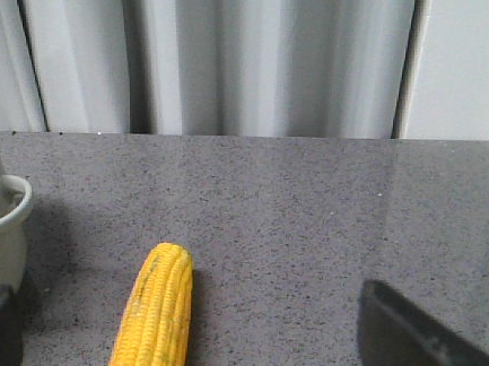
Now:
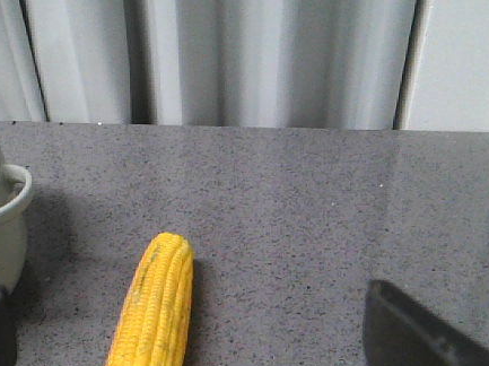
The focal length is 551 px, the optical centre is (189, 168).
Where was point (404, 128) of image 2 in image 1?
[403, 136]
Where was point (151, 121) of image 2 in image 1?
[151, 130]
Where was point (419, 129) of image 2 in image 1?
[418, 138]
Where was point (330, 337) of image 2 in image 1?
[329, 347]
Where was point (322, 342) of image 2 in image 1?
[321, 352]
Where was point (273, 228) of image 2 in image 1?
[273, 238]
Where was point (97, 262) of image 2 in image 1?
[97, 272]
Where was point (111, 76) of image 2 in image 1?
[110, 86]
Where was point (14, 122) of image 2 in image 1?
[13, 132]
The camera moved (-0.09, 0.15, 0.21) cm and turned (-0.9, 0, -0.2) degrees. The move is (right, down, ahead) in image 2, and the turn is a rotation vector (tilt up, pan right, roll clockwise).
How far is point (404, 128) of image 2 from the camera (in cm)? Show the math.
Same point in image 1: (403, 136)
Lens distortion: small
Corrected for the turn = (403, 136) rotated by (0.9, 0, 0.2) degrees = (403, 128)
Disparity in x = 403 - 404 = -1 px, too small to triangulate
Estimated depth ≈ 68.7 cm
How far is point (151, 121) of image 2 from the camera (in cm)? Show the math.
Same point in image 1: (151, 130)
Lens distortion: small
Corrected for the turn = (151, 130) rotated by (0.9, 0, 0.2) degrees = (151, 121)
Disparity in x = 151 - 151 = 0 px, too small to triangulate
Estimated depth ≈ 76.8 cm
